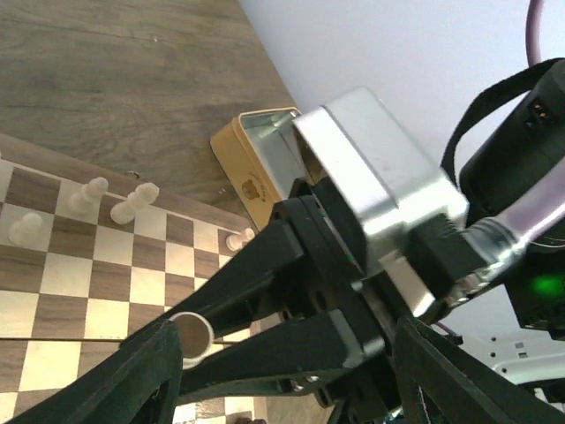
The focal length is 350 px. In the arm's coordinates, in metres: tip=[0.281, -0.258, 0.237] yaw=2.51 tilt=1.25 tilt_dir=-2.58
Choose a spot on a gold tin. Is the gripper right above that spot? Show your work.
Gold tin: at (247, 177)
Going straight down, the gripper lands at: (204, 365)
Gap right in the image ≈ 0.136 m
Gap up in the image ≈ 0.279 m
Image right, in the arm's axes = (cos(yaw), sin(yaw)) = (cos(2.51), sin(2.51)) = (-0.807, 0.590)
Image up, in the arm's axes = (-sin(yaw), cos(yaw)) = (-0.590, -0.807)
Move = gap right × image right + gap up × image up = 0.136 × (-0.807, 0.590) + 0.279 × (-0.590, -0.807) = (-0.274, -0.145) m
New position = tip + move = (0.281, -0.258) + (-0.274, -0.145) = (0.007, -0.403) m
Distance to move = √((-0.274)² + (-0.145)²) = 0.310 m
Lined up (within 0.02 m)? 0.310 ≥ 0.02, so no
